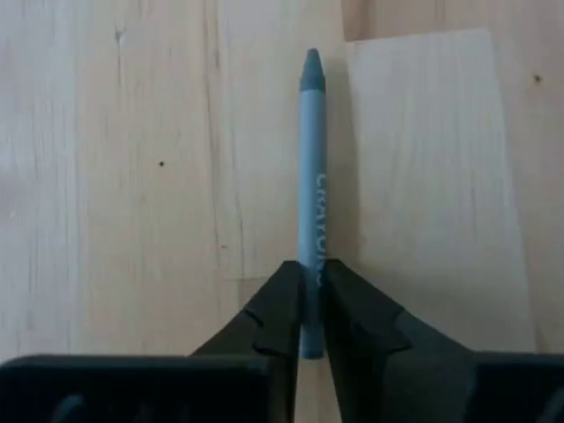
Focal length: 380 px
Q: Where in the image can you see a grey crayon? If something is missing from the image, reply not visible.
A: (311, 176)
Q: So how far away from us is point (101, 78) in this picture?
A: 107 millimetres
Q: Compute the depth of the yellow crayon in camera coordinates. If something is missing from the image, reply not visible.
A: not visible
